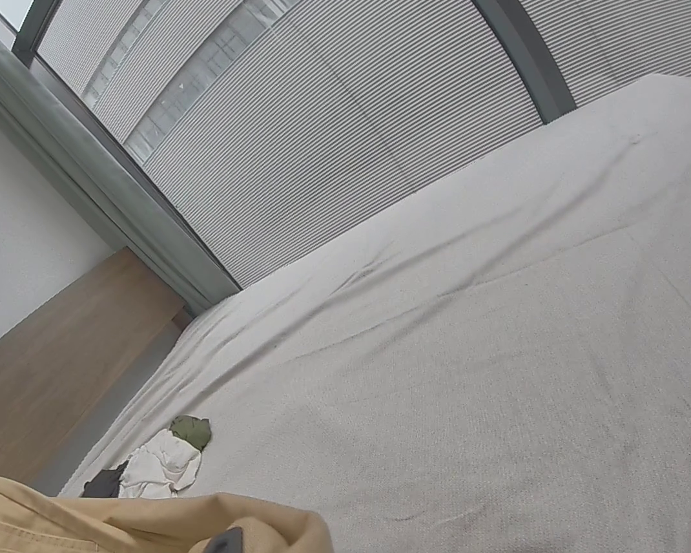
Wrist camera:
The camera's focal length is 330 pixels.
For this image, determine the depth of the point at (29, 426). 24.5 in
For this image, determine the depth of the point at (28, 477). 21.2 in
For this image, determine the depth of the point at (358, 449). 12.7 in
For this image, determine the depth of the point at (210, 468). 16.4 in
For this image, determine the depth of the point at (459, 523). 8.2 in
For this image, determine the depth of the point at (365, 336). 20.2 in
